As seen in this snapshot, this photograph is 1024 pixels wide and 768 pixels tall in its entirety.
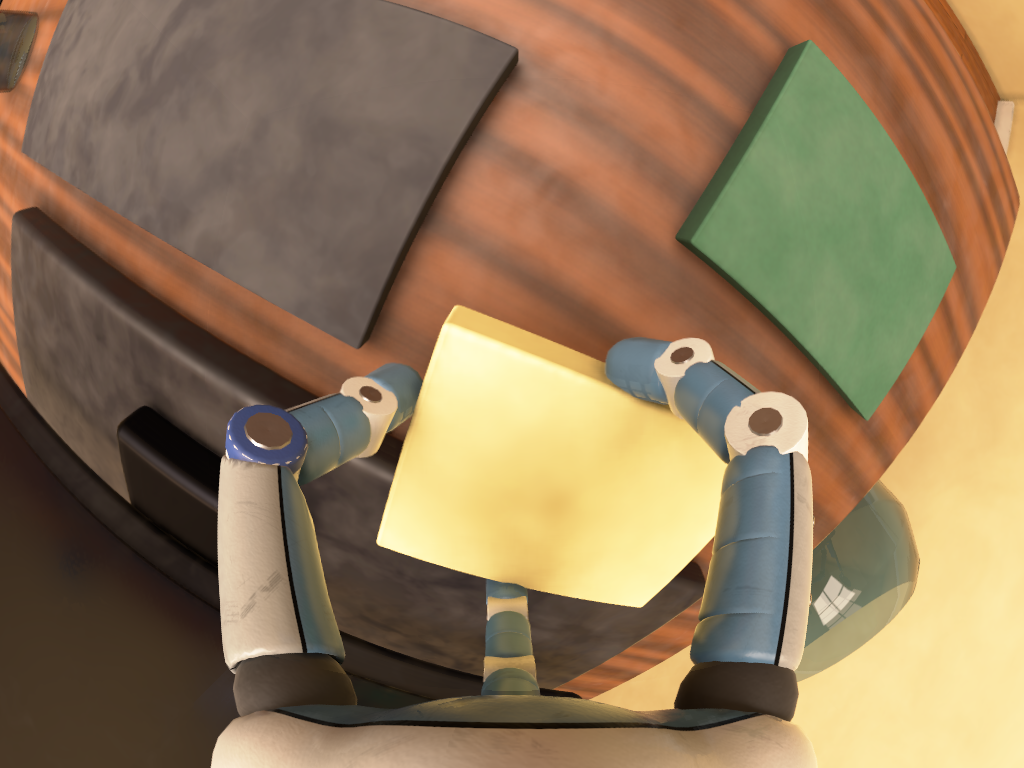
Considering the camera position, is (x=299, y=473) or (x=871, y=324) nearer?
(x=299, y=473)

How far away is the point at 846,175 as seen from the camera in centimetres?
14.3

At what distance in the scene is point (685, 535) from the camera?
13.9cm

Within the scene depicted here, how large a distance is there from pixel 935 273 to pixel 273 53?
1.504 ft

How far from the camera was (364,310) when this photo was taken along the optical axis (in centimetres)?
19.5

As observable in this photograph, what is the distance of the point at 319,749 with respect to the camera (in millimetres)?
23

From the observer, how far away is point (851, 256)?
0.164m

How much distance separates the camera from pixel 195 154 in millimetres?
150

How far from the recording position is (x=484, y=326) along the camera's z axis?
0.367ft

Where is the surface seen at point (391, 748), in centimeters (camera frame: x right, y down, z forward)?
(-1.0, 2.9, 2.0)

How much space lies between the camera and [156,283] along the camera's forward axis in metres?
0.201

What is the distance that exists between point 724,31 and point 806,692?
5.380 feet

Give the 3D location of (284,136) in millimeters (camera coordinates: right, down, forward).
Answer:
(-120, -130, 152)

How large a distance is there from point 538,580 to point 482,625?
0.189 meters

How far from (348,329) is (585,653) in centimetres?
35.5

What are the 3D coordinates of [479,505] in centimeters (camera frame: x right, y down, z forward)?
(-1.1, 4.2, 13.1)

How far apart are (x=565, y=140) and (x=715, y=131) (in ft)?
0.283

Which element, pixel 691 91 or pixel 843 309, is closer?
pixel 691 91

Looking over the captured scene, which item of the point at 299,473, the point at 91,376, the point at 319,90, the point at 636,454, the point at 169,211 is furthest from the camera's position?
the point at 91,376

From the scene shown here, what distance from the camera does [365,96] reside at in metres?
0.146

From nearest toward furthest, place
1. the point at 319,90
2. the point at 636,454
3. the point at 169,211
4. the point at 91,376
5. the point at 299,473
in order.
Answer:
the point at 299,473 < the point at 636,454 < the point at 319,90 < the point at 169,211 < the point at 91,376

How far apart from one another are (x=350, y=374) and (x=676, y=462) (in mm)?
195

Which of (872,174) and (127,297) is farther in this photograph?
(127,297)
